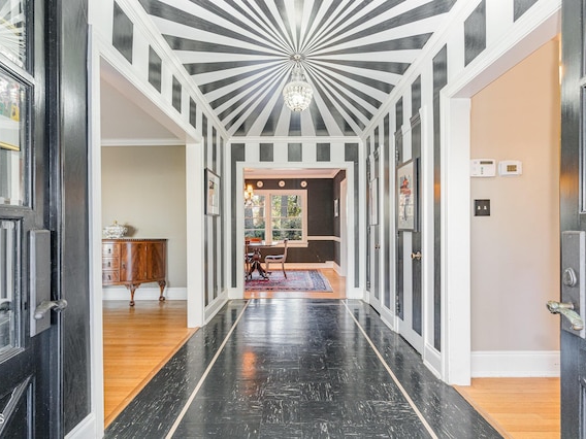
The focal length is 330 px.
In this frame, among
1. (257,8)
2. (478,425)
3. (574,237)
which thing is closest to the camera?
(574,237)

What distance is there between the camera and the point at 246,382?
7.97 feet

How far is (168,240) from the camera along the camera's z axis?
535 cm

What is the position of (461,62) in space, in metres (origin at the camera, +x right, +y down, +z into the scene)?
(1.14, -1.06, 2.22)

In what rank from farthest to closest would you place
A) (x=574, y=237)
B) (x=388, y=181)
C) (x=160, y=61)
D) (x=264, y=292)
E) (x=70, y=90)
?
(x=264, y=292) > (x=388, y=181) > (x=160, y=61) > (x=70, y=90) > (x=574, y=237)

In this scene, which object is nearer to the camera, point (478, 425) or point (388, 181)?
point (478, 425)

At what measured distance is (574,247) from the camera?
1112 millimetres

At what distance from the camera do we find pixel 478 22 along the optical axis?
2.02 m

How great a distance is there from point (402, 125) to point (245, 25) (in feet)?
5.81

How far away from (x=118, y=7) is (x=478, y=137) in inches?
104

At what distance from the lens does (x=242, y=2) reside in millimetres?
2186

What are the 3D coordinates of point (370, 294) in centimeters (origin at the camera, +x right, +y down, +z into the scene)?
(114, 109, 484)

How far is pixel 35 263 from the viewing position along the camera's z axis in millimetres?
1299

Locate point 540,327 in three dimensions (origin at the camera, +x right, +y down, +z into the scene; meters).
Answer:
(1.92, 0.84, 2.55)

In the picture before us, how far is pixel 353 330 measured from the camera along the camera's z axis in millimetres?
3646

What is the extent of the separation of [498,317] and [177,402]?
2415mm

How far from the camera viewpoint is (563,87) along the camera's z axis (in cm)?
120

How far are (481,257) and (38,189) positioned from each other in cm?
279

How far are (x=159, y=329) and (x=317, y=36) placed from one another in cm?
336

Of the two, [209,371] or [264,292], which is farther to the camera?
[264,292]

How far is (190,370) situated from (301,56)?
9.09 ft

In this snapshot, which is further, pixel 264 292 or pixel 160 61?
pixel 264 292

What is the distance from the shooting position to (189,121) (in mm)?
3427
